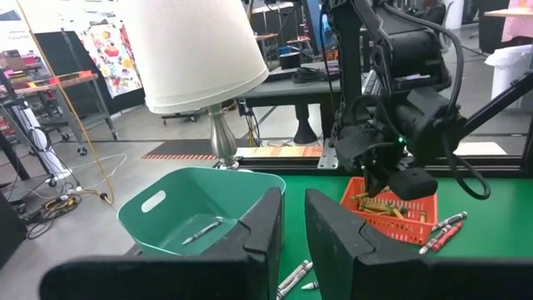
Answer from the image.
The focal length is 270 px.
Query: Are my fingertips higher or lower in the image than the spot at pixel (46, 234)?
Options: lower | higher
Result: higher
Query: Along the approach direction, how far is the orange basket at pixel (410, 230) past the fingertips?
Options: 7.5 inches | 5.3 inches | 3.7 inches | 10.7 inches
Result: 10.7 inches
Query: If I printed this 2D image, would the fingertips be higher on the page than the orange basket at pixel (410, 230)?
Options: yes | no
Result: yes
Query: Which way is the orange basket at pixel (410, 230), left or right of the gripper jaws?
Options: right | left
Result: right
